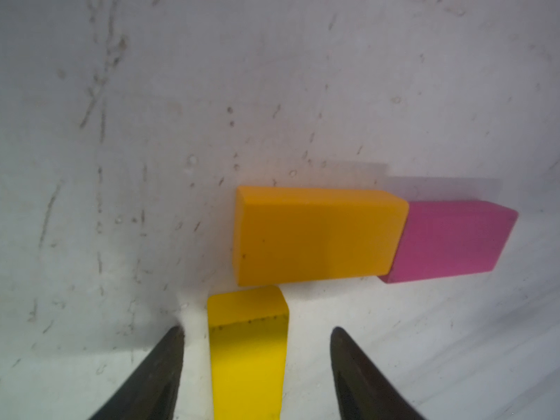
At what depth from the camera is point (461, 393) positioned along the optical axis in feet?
0.64

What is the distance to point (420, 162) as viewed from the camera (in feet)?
0.33

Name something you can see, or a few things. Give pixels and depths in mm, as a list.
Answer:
- yellow block [246, 363]: 88 mm
- bench [74, 181]: 63 mm
- orange block [315, 237]: 79 mm

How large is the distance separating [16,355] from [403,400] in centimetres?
12.4

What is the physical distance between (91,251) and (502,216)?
0.516 ft

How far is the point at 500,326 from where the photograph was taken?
175mm

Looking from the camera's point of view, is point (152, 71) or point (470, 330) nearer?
point (152, 71)

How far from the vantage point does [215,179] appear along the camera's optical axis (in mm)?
77

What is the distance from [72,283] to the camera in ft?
0.24

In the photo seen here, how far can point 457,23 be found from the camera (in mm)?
85

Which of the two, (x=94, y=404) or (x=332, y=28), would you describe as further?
(x=94, y=404)

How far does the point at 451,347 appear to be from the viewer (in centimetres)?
16.6

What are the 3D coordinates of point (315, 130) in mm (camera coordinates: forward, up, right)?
(82, 26, 12)

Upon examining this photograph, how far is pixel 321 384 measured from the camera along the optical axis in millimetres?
136

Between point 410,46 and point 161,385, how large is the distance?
131 mm

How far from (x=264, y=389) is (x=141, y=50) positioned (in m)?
0.12

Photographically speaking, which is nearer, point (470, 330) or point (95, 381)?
point (95, 381)

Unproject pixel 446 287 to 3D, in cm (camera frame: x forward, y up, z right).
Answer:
(14.0, -4.0, 9.1)
